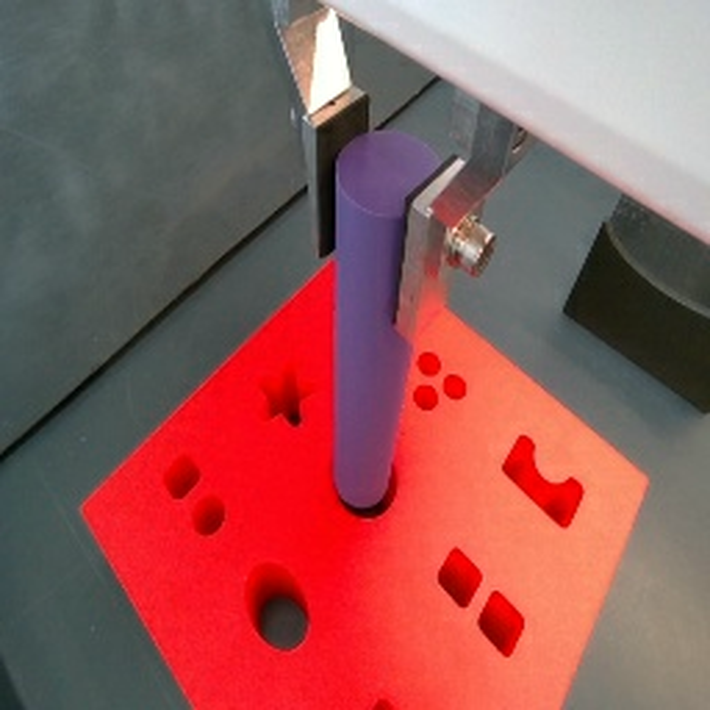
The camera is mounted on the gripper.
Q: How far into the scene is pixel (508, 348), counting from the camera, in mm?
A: ~355 mm
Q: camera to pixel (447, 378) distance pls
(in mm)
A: ~282 mm
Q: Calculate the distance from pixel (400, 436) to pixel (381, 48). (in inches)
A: ~14.0 in
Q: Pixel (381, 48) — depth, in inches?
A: ~18.5 in
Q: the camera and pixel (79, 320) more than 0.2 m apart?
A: yes
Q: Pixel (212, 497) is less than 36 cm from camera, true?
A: yes
